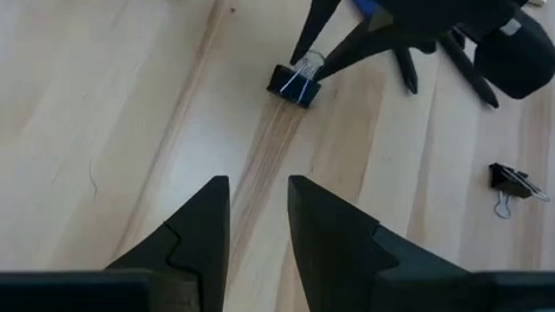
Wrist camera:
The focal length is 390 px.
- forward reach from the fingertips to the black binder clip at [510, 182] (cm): 17.9
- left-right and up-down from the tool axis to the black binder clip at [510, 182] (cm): right 22.1, then down 9.3
